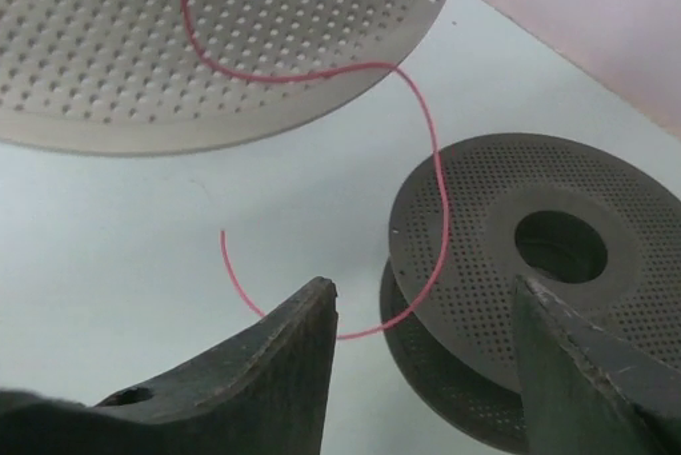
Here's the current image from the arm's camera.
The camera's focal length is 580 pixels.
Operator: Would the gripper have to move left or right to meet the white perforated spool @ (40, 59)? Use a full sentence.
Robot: In the photo, the white perforated spool @ (40, 59) is found to the left of the gripper.
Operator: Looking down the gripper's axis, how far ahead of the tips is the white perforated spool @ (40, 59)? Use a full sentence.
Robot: Along the tool axis, the white perforated spool @ (40, 59) sits beyond the tool tip by 2.7 cm.
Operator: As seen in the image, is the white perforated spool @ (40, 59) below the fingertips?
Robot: No.
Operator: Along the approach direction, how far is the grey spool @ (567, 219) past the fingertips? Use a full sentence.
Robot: In the gripper's forward direction, the gap from the tips to the grey spool @ (567, 219) measures 14.1 cm.
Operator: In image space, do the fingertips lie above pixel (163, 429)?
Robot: Yes.
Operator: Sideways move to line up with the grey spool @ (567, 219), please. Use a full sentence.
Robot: The left/right gap between the gripper fingers and the grey spool @ (567, 219) measures 8.7 cm right.
